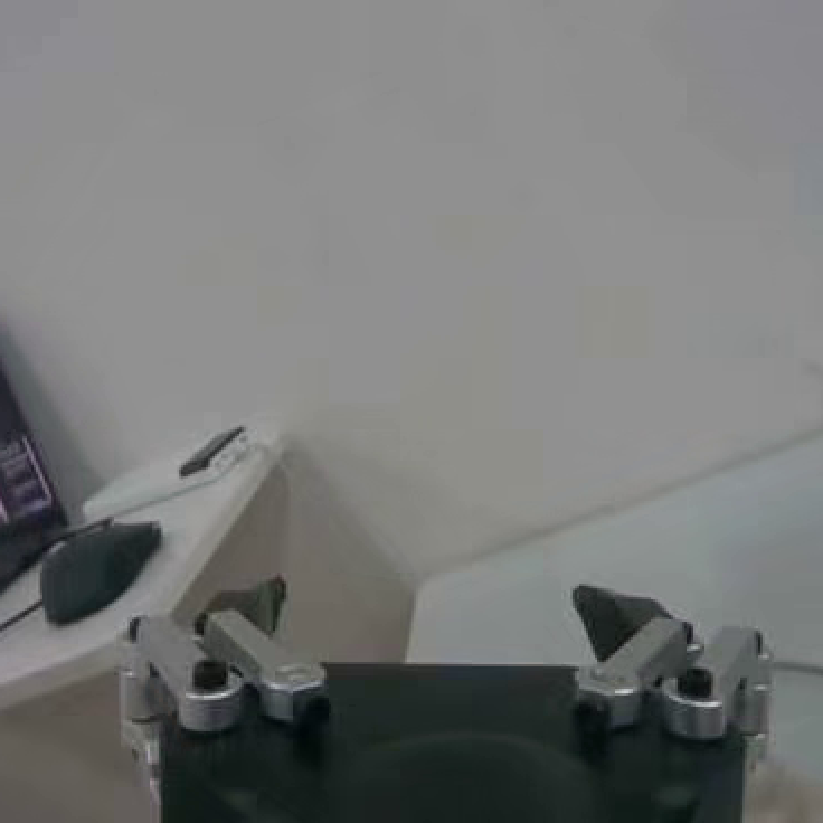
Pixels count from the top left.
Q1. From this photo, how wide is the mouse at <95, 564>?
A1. 3.5 inches

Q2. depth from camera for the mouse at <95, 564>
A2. 19.3 inches

